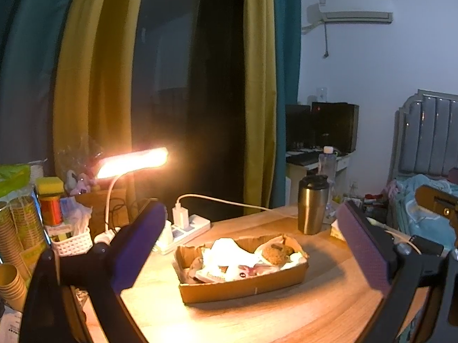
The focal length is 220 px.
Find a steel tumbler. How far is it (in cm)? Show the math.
Pixel: (313, 204)
Edges: (297, 203), (326, 205)
Apparent size = sqrt((326 - 297)**2 + (205 - 203)**2) = 29 px
Real size ~ 8.1 cm
Depth = focal length * real size / apparent size = 220 * 8.1 / 29 = 61.4 cm
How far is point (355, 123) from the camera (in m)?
1.83
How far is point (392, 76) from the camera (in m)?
1.75
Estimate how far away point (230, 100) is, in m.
1.21
